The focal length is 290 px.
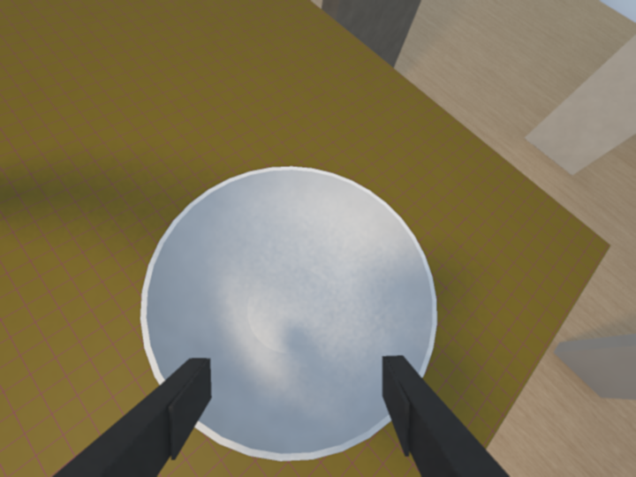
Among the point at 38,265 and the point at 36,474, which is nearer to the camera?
the point at 36,474

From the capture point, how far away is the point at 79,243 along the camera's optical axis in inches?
10.11

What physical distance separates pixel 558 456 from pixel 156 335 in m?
1.580

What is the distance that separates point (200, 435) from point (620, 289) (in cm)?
206.3

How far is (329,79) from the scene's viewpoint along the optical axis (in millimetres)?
399

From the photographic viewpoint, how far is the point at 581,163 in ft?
5.635

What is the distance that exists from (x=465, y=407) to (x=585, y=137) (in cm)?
207.0

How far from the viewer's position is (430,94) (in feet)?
6.264

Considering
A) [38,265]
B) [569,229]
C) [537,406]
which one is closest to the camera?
[38,265]

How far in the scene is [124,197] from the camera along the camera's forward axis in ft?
0.923

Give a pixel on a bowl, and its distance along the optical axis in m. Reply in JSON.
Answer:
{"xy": [289, 309], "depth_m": 0.257}

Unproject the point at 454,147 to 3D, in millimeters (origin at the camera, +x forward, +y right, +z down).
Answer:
(380, 177, -118)

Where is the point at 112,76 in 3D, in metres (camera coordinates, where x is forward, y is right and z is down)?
(0.342, -0.239, -0.189)

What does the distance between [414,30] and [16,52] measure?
2.538 metres

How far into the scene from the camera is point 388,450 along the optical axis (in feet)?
0.745

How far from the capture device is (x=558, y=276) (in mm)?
320

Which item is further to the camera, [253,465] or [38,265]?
[38,265]

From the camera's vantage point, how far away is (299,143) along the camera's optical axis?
0.343 metres
